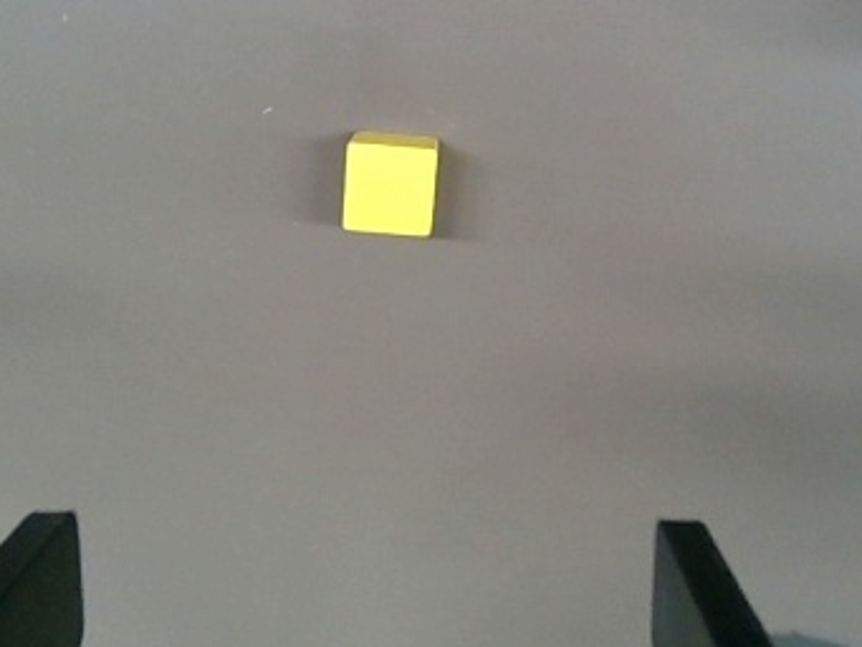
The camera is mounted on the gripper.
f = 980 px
Input: Wider than 65 mm? I mean the yellow block.
Output: No
